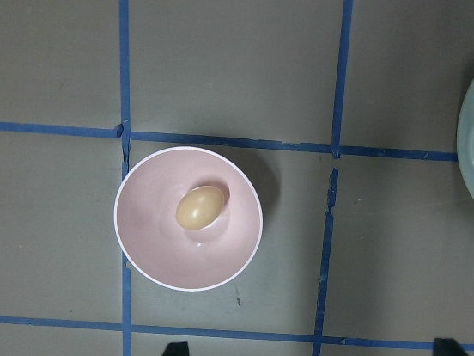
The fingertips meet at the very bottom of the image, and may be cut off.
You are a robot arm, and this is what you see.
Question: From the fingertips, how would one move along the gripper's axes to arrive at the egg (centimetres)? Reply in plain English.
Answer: 9.7 cm left, 2.7 cm up and 26.9 cm forward to reach the egg.

